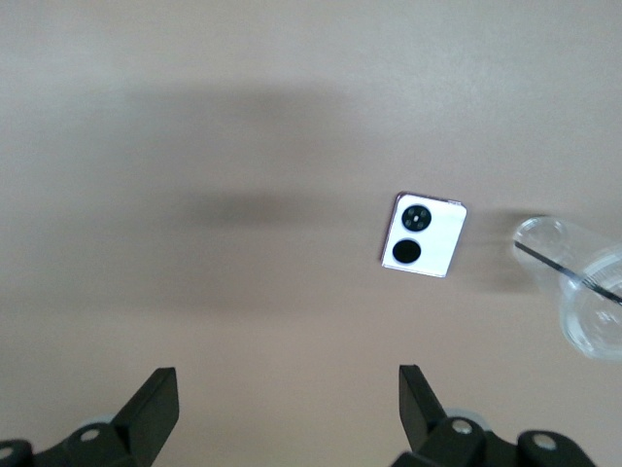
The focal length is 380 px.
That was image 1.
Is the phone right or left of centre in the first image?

Right

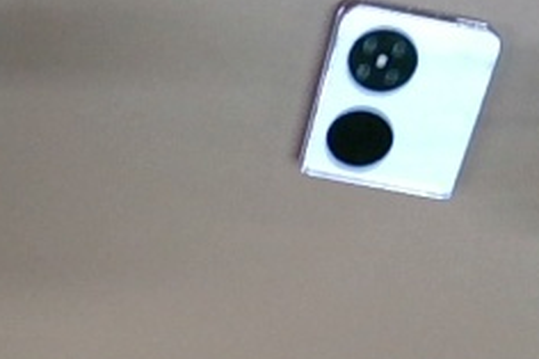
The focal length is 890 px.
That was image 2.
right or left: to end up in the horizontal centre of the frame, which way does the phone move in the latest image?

Left

